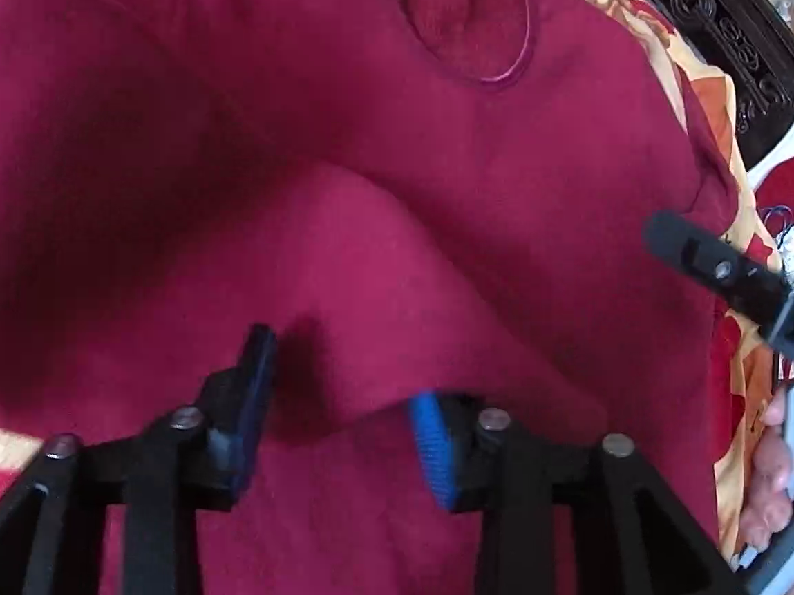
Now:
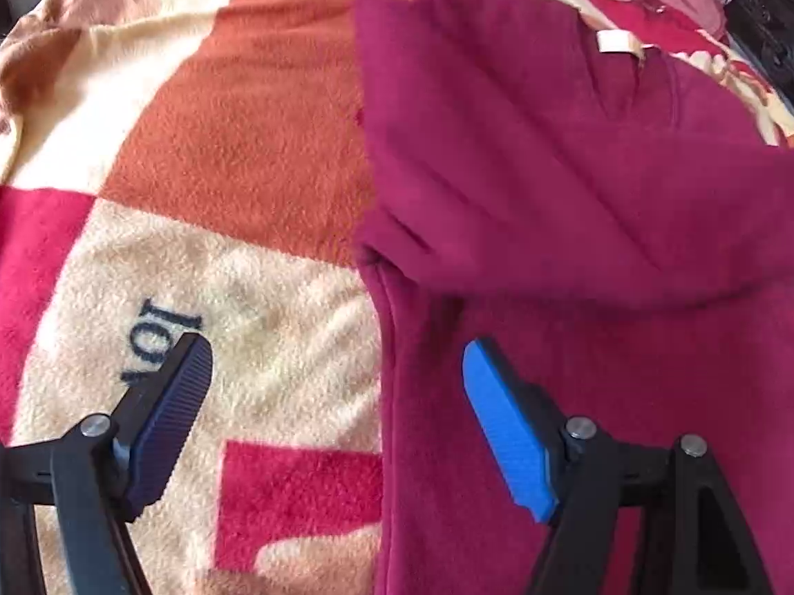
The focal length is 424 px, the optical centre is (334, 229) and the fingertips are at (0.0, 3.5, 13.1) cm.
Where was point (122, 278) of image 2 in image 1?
out of view
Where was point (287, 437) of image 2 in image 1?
out of view
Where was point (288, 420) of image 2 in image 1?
out of view
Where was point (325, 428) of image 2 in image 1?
[13, 446]
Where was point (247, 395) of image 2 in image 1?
out of view
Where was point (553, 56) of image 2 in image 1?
out of view
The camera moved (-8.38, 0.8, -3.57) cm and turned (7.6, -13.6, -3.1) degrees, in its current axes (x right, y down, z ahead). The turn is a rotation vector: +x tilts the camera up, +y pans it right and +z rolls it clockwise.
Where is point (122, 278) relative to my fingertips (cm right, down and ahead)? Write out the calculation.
Match in image 1: out of view, so can't triangulate
Estimated depth ≈ 15.1 cm
Right of the camera ≈ -8.3 cm
Down from the camera ≈ 1.9 cm
From the fingertips = (right, down, depth) - fingertips = (-8.3, 1.9, 15.1) - (0.0, 3.5, 13.1) = (-8.3, -1.6, 2.0) cm
If I closed now, would that point be between the fingertips? no
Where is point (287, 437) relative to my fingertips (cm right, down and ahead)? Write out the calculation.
Match in image 1: out of view, so can't triangulate
Estimated depth ≈ 14.1 cm
Right of the camera ≈ -1.7 cm
Down from the camera ≈ 7.6 cm
From the fingertips = (right, down, depth) - fingertips = (-1.7, 7.6, 14.1) - (0.0, 3.5, 13.1) = (-1.7, 4.1, 1.0) cm
If I closed now, would that point be between the fingertips? no
